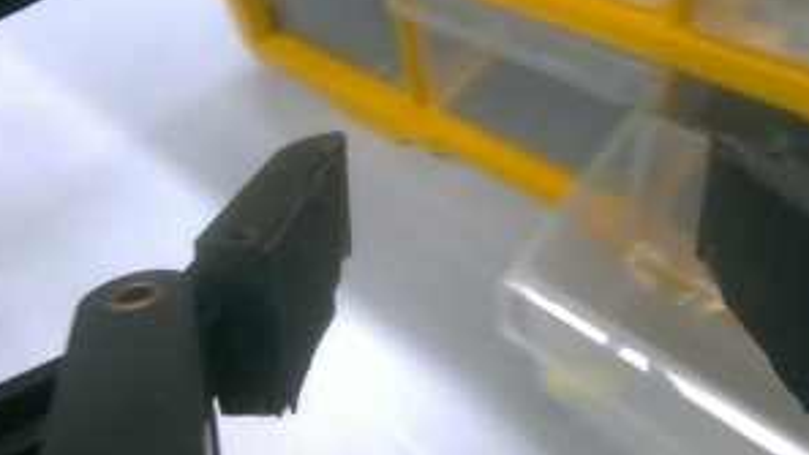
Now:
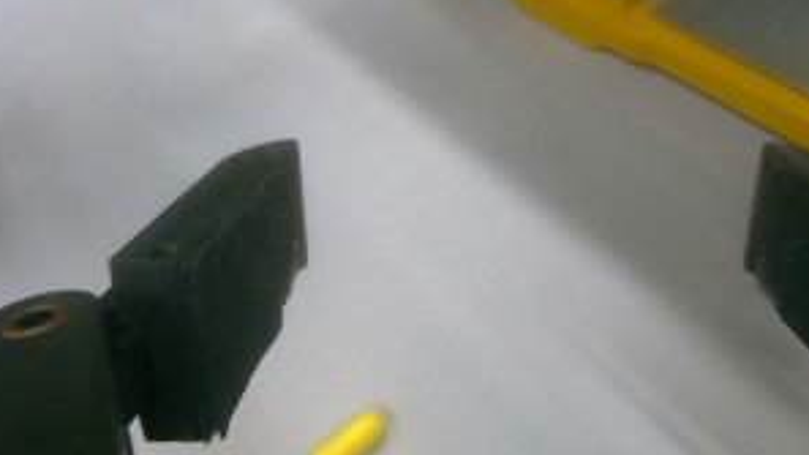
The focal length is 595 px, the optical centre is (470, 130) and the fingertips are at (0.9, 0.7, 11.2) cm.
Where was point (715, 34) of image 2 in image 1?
[490, 126]
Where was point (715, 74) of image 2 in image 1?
[494, 162]
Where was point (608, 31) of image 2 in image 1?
[409, 127]
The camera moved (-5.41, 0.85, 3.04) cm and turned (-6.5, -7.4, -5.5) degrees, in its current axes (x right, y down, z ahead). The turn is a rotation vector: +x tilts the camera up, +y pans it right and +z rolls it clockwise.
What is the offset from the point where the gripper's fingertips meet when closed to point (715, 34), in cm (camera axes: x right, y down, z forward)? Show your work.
Same point in image 1: (490, 126)
Lens distortion: small
Without the rotation = (490, 126) rotated by (6.5, 7.4, 5.5) degrees = (572, 63)
Disparity in x = 572 - 715 = -143 px
Pixels from centre = 572 - 470 = 102 px
Depth = (focal length × move right - pixels from centre × move ahead) / disparity = (595 × (-5.41) - 102 × 3.04) / (-143) = (-3218.95 - 310.08) / (-143) = -3529.03 / (-143) = 24.7 cm
Right of the camera = (x - centre x) × depth / focal length = (715 - 470) × 24.7 / 595 = 10.2 cm
Down from the camera = (y - centre y) × depth / focal length = (34 - 130) × 24.7 / 595 = -4.0 cm
Offset = (right, down, depth) - fingertips = (10.2, -4.0, 24.7) - (0.9, 0.7, 11.2) = (9.3, -4.7, 13.5) cm
Between the fingers? no
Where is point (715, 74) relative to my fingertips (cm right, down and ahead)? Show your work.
Same point in image 1: (494, 162)
Lens distortion: small
Without the rotation = (494, 162) rotated by (6.5, 7.4, 5.5) degrees = (572, 100)
Disparity in x = 572 - 715 = -143 px
Pixels from centre = 572 - 470 = 102 px
Depth = (focal length × move right - pixels from centre × move ahead) / disparity = (595 × (-5.41) - 102 × 3.04) / (-143) = (-3218.95 - 310.08) / (-143) = -3529.03 / (-143) = 24.7 cm
Right of the camera = (x - centre x) × depth / focal length = (715 - 470) × 24.7 / 595 = 10.2 cm
Down from the camera = (y - centre y) × depth / focal length = (74 - 130) × 24.7 / 595 = -2.3 cm
Offset = (right, down, depth) - fingertips = (10.2, -2.3, 24.7) - (0.9, 0.7, 11.2) = (9.3, -3.0, 13.5) cm
Between the fingers? no
